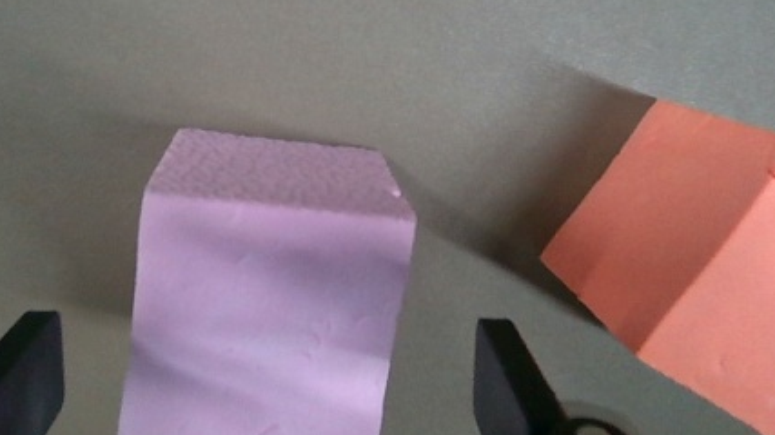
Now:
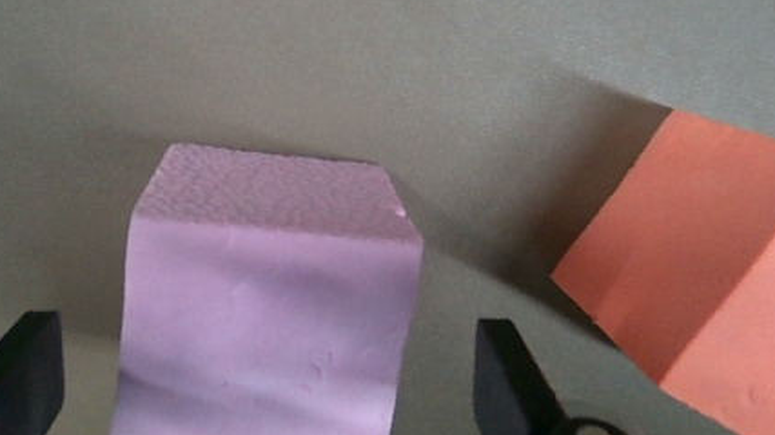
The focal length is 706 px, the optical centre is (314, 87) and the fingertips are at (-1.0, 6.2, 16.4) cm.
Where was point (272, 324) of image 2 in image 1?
[275, 294]
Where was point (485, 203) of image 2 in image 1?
[477, 188]
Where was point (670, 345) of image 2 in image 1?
[647, 317]
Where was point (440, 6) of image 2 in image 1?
out of view
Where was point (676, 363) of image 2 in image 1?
[652, 334]
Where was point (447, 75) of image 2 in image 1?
[441, 65]
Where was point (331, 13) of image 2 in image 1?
[331, 5]
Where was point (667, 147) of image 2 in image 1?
[650, 135]
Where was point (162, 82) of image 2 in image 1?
[170, 70]
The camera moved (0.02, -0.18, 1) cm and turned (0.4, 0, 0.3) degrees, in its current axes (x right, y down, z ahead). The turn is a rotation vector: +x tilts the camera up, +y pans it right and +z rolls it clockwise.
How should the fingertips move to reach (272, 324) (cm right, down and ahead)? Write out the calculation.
Match in image 1: (275, 294)
Lens distortion: small
With the camera's turn undone = (275, 294) rotated by (-0.4, 0, -0.3) degrees = (276, 300)
Parallax in y = 300 − 324 = -24 px
Pixels from centre = 300 − 87 = 213 px
Depth = (focal length × move down − pixels from centre × move ahead) / parallax = (706 × (-0.18) − 213 × 1) / (-24) = (-127.08 − 213) / (-24) = -340.08 / (-24) = 14.2 cm
Right of the camera = (x − centre x) × depth / focal length = (272 − 314) × 14.2 / 706 = -0.8 cm
Down from the camera = (y − centre y) × depth / focal length = (324 − 87) × 14.2 / 706 = 4.8 cm
Offset = (right, down, depth) − fingertips = (-0.8, 4.8, 14.2) − (-1.0, 6.2, 16.4) = (0.2, -1.4, -2.2) cm
If I closed now, would that point be between the fingertips? maybe
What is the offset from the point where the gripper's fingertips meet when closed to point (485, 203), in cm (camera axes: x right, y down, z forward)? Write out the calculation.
Match in image 1: (477, 188)
Lens distortion: small
With the camera's turn undone = (477, 188) rotated by (-0.4, 0, -0.3) degrees = (478, 192)
Parallax in y = 192 − 203 = -11 px
Pixels from centre = 192 − 87 = 105 px
Depth = (focal length × move down − pixels from centre × move ahead) / parallax = (706 × (-0.18) − 105 × 1) / (-11) = (-127.08 − 105) / (-11) = -232.08 / (-11) = 21.1 cm
Right of the camera = (x − centre x) × depth / focal length = (485 − 314) × 21.1 / 706 = 5.1 cm
Down from the camera = (y − centre y) × depth / focal length = (203 − 87) × 21.1 / 706 = 3.5 cm
Offset = (right, down, depth) − fingertips = (5.1, 3.5, 21.1) − (-1.0, 6.2, 16.4) = (6.1, -2.7, 4.7) cm
If I closed now, would that point be between the fingertips? no
